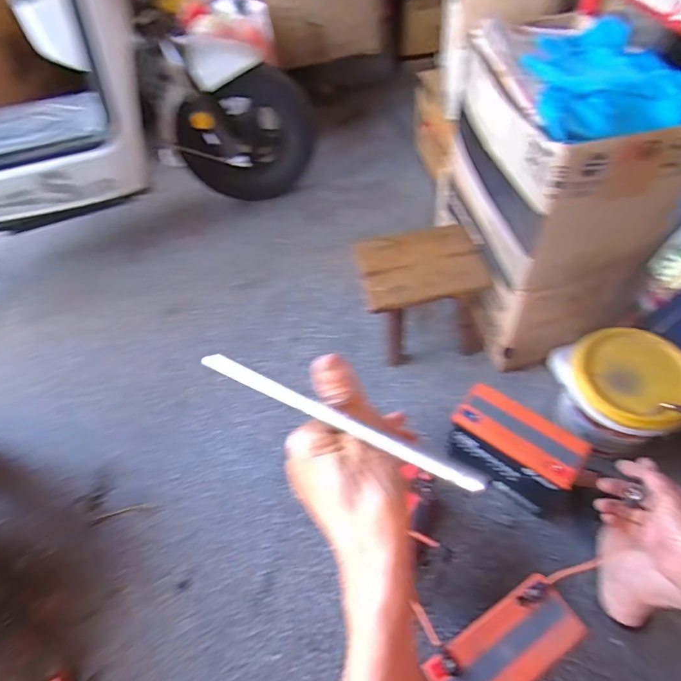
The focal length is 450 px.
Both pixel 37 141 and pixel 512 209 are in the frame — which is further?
pixel 37 141

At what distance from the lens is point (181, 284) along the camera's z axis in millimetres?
1181

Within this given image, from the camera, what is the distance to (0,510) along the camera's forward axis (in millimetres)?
886

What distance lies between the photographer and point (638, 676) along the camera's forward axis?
25.01 inches

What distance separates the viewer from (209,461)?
0.867 metres

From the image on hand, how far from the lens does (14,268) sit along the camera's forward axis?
3.662 ft

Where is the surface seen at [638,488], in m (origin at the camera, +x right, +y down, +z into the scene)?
(0.352, 0.175, 0.524)

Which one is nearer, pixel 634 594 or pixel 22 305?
pixel 634 594

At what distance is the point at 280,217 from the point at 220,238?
0.608ft

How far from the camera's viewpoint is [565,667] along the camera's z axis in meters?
0.647

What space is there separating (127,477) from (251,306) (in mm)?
475

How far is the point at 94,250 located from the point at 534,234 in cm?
110.6

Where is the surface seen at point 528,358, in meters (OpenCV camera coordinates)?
(0.379, 0.037, 0.897)

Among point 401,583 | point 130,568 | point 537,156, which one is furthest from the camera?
point 130,568

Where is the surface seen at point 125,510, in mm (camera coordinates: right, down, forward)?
(-395, 311, 831)

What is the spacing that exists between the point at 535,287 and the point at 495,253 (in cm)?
9.6

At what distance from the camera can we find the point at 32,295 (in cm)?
114.3

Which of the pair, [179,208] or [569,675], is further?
[179,208]

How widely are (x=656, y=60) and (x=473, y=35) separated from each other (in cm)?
28.6

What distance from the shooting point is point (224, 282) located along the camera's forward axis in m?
1.182

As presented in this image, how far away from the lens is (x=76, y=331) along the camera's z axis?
108.7cm

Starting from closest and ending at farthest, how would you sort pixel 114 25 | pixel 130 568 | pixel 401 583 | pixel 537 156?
pixel 401 583 < pixel 537 156 < pixel 130 568 < pixel 114 25

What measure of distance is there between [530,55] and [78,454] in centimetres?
111.6
